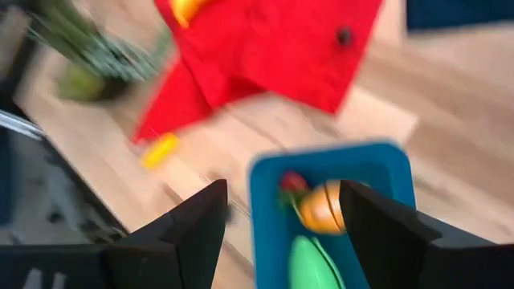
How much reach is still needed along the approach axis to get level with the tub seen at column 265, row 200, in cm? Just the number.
11.4
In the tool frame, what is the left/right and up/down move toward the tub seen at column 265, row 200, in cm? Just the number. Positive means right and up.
[-0.8, -7.9]
